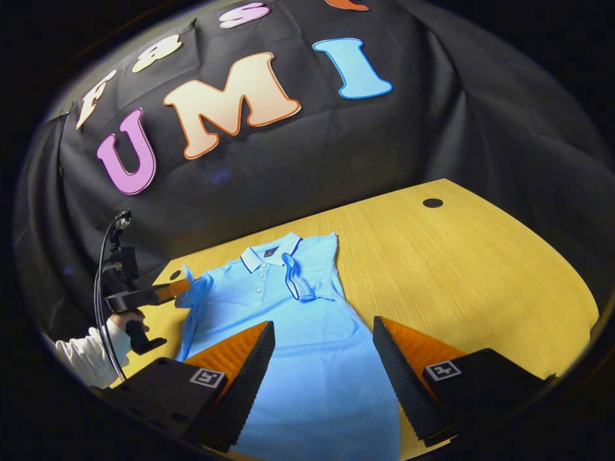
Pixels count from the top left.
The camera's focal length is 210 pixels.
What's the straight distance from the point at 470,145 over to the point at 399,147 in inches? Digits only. 13.9
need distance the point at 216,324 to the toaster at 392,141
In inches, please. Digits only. Not in view
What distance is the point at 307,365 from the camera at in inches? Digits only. 8.7
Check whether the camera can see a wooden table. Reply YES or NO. YES
